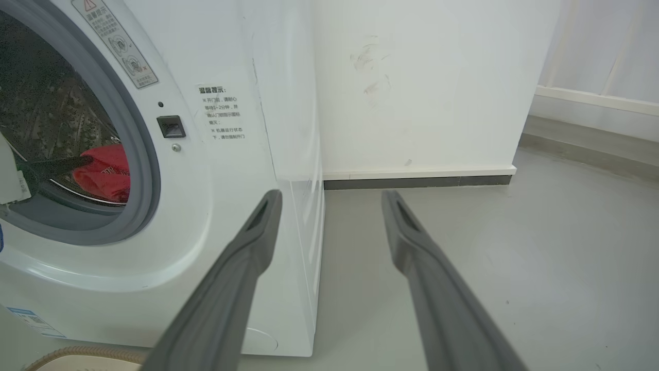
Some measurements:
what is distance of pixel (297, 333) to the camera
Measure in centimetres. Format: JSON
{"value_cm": 43.0}

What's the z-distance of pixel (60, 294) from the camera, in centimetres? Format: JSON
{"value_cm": 40.6}

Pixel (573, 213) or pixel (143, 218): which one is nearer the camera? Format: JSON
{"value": "pixel (143, 218)"}

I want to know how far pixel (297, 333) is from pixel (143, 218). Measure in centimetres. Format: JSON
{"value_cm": 30.0}

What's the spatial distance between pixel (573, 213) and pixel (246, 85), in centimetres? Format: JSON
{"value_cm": 104.9}

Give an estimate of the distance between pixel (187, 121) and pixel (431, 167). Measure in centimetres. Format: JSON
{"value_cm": 83.8}

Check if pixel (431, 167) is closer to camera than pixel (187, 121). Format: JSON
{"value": false}

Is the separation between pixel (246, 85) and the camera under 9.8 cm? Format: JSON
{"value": false}

